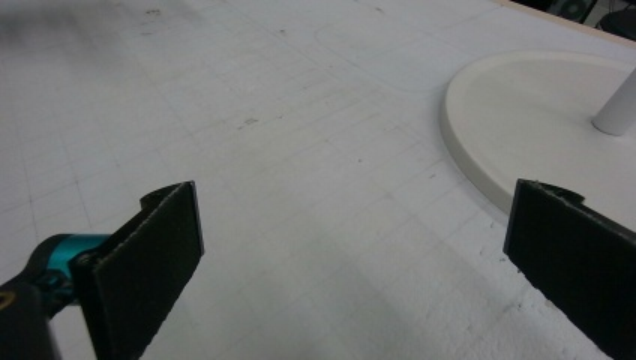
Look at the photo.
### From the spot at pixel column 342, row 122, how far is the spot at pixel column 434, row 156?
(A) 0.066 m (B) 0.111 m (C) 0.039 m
A

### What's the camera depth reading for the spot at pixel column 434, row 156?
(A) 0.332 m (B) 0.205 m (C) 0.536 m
B

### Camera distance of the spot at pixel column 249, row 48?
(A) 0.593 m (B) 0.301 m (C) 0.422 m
B

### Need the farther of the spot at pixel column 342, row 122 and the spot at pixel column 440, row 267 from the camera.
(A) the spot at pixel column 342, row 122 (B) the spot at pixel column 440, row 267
A

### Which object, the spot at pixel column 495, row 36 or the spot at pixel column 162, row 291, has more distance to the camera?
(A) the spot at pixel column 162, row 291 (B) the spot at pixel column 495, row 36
B

